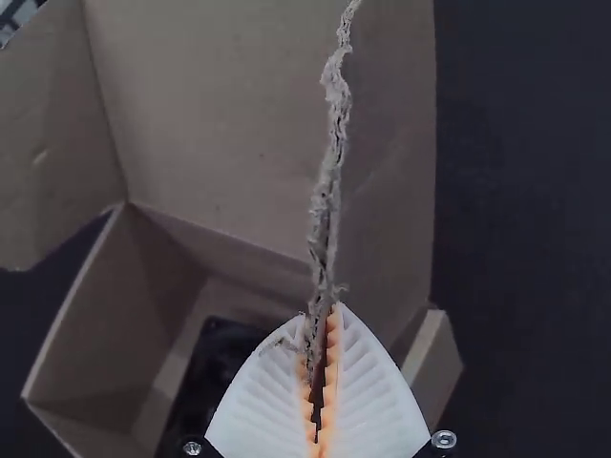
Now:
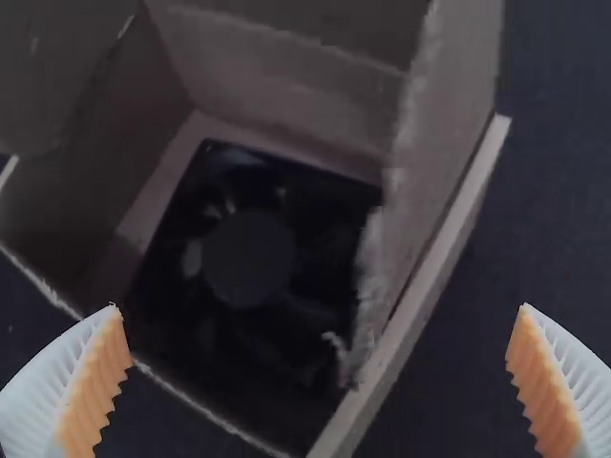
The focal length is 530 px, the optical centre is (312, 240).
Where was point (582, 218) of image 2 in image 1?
[557, 330]
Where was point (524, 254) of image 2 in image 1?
[495, 380]
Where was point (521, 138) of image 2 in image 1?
[491, 257]
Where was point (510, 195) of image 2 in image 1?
[480, 322]
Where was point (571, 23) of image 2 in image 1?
[543, 99]
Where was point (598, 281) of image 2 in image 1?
[574, 392]
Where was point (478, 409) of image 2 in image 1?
out of view
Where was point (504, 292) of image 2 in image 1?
[476, 420]
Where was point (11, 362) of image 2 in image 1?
out of view
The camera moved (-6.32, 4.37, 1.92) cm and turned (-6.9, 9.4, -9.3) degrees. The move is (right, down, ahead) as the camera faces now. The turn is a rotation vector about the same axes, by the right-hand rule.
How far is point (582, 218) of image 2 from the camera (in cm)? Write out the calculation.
Same point in image 1: (557, 330)
Lens distortion: too large to triangulate
Depth ≈ 24.1 cm
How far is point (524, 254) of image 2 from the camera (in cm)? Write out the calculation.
Same point in image 1: (495, 380)
Lens distortion: too large to triangulate
Depth ≈ 24.0 cm
